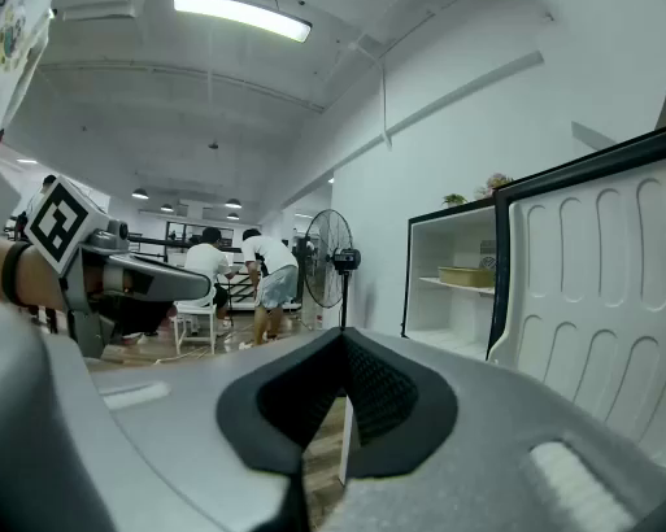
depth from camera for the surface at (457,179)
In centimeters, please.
The depth is 91.6 cm.
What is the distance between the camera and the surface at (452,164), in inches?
36.8 in from the camera.
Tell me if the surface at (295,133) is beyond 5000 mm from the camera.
no
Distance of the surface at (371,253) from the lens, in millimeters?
Maybe 1610 mm.
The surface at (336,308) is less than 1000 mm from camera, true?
no
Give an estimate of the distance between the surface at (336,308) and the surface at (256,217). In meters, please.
Approximately 4.049 m.
